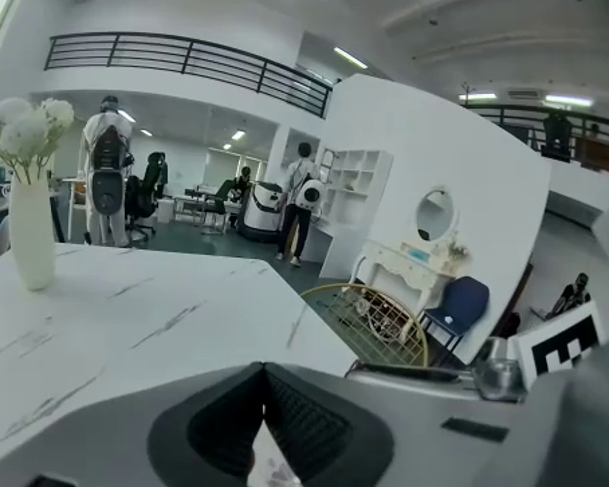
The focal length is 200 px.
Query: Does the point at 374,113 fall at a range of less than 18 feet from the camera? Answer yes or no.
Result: yes
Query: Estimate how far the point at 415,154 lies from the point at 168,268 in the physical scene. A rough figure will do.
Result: 9 feet
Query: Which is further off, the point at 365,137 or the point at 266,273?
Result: the point at 365,137
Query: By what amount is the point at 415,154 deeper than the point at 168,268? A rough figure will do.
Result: 7 feet
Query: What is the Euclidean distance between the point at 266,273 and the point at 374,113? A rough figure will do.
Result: 11 feet
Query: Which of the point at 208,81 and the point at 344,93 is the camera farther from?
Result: the point at 344,93
